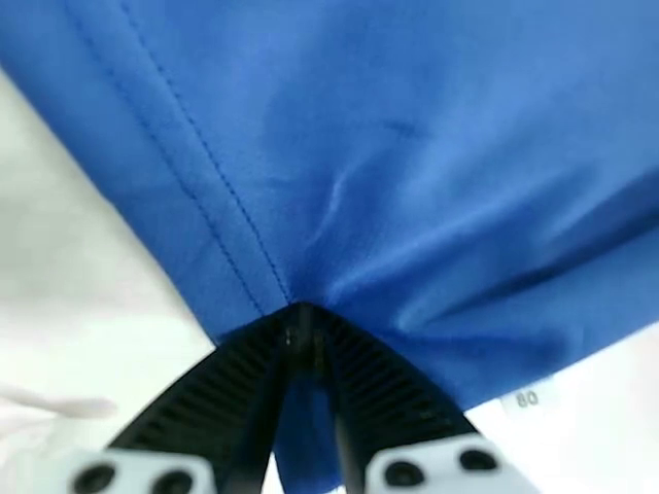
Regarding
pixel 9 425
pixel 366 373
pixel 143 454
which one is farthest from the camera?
pixel 9 425

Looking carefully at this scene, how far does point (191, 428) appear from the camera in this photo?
0.084m

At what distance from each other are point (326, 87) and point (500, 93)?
3.8 centimetres

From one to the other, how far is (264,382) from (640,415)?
0.122 m

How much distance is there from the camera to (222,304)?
113mm

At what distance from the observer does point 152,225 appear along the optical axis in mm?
101

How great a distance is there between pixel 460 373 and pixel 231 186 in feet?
0.265

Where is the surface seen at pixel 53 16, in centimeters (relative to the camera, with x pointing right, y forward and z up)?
(-4.8, 8.1, 4.0)

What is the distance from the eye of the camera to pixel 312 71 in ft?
0.317

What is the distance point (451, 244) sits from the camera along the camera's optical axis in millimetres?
117

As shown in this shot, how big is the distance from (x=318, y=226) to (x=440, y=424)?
50mm

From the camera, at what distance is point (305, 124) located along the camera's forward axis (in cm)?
10.1

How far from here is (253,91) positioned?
0.313ft

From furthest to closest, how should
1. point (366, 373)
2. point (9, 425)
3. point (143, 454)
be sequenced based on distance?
point (9, 425)
point (366, 373)
point (143, 454)

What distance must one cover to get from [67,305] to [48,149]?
0.037 meters

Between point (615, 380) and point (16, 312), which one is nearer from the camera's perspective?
point (16, 312)

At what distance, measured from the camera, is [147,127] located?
0.306ft

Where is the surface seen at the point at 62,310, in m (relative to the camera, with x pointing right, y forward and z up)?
(-0.061, 0.107, -0.015)

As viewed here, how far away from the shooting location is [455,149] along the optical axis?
106mm

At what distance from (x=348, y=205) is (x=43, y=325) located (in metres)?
0.077

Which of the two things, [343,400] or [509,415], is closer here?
[343,400]

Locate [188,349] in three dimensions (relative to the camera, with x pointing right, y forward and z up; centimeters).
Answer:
(-3.5, 11.7, -2.6)

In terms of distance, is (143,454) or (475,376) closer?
(143,454)
